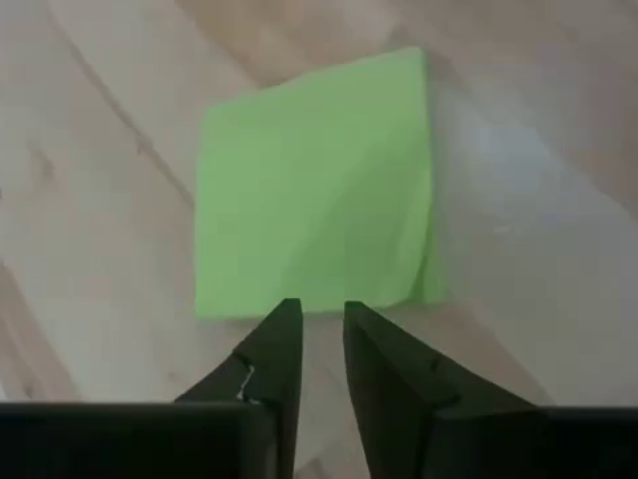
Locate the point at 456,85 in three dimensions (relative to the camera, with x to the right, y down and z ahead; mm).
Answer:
(38, -43, 125)

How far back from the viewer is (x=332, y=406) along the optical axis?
13.3 cm

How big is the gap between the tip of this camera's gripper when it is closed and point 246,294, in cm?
3.5

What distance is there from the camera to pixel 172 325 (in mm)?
154

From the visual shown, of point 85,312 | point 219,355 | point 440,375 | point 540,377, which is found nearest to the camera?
point 440,375

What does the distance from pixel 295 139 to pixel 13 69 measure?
155 millimetres

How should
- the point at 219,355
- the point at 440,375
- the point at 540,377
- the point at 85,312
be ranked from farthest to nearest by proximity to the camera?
the point at 85,312 → the point at 219,355 → the point at 540,377 → the point at 440,375

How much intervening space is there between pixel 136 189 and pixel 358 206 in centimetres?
9.0

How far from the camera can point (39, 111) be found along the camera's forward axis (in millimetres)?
183

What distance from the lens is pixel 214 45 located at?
15.3cm

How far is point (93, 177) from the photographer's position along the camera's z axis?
17.0 cm

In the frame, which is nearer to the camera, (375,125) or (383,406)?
(383,406)

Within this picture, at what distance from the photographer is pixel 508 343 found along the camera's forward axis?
11.8 centimetres

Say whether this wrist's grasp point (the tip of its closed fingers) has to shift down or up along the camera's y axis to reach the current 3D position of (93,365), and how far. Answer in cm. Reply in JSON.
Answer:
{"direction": "down", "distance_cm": 3.2}

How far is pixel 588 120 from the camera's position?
11.5cm

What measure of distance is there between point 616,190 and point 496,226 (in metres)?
0.03

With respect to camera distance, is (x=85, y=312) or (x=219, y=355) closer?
(x=219, y=355)

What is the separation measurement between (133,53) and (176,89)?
0.092 ft

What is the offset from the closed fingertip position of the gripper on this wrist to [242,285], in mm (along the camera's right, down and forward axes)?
(-25, -5, 27)

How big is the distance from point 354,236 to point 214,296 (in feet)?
0.16

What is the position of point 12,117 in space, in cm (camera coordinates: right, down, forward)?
(-14.4, -5.7, 18.9)

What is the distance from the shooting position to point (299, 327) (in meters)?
0.09

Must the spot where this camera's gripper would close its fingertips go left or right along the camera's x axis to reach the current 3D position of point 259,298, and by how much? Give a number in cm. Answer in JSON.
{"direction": "left", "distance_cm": 2.0}

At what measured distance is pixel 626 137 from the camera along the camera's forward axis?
0.11 metres

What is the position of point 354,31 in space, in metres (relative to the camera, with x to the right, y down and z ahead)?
(0.011, -0.065, 0.136)

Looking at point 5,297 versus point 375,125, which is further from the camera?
point 5,297

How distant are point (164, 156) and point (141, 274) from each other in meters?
0.05
